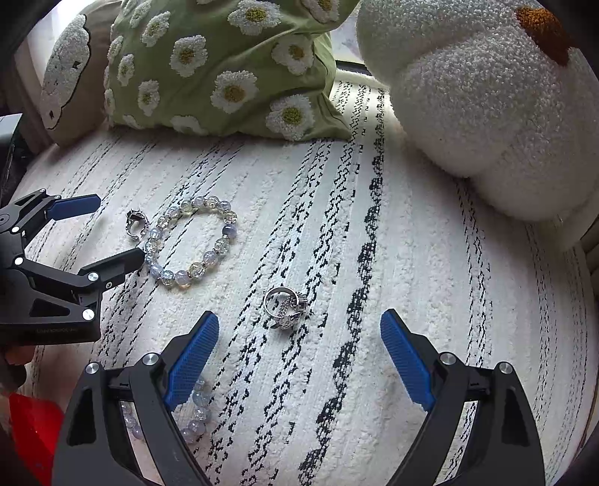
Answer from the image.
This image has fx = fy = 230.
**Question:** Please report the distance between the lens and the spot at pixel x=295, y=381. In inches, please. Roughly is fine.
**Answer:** 4 inches.

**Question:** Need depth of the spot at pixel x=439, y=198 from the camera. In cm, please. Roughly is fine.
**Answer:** 17 centimetres.

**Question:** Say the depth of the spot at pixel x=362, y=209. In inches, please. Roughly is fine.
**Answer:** 7 inches.

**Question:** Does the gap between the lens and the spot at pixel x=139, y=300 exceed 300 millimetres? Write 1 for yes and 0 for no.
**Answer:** 0

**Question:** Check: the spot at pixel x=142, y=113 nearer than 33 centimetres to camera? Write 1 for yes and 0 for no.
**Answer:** 1

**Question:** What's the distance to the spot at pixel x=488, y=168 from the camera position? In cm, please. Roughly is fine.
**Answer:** 14 centimetres.

